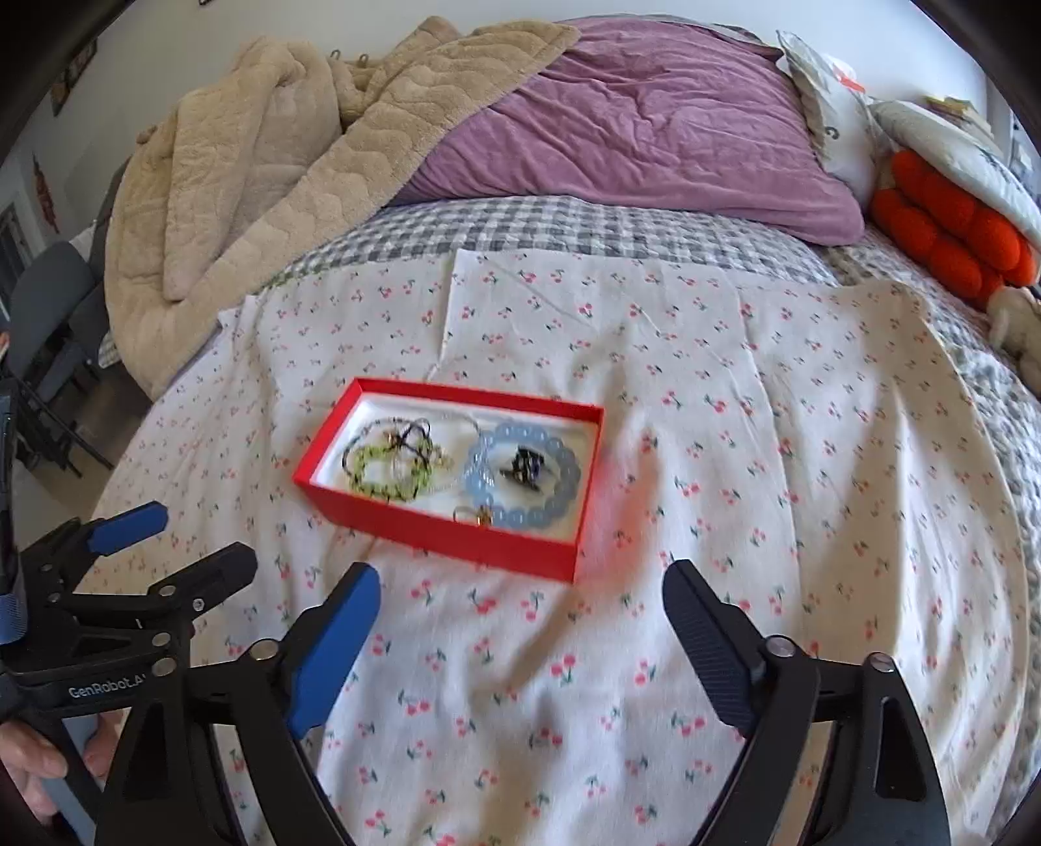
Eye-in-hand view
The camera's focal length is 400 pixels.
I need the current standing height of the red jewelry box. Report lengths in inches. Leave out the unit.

1.6

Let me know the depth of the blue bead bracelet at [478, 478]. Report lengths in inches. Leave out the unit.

9.0

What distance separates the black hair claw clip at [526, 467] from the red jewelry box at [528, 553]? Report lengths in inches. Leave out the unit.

1.9

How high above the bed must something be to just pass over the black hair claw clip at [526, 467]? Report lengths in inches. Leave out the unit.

1.6

